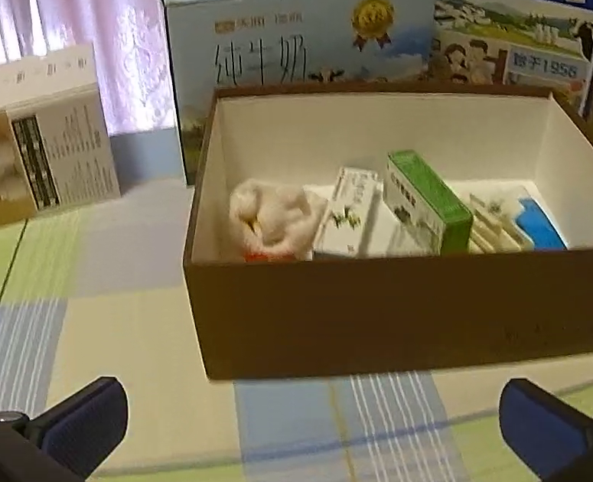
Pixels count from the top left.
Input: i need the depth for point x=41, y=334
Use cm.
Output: 44.6 cm
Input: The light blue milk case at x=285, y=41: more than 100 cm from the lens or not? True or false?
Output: False
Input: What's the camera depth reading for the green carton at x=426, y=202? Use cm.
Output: 48.2 cm
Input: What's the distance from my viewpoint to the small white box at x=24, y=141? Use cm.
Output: 50.5 cm
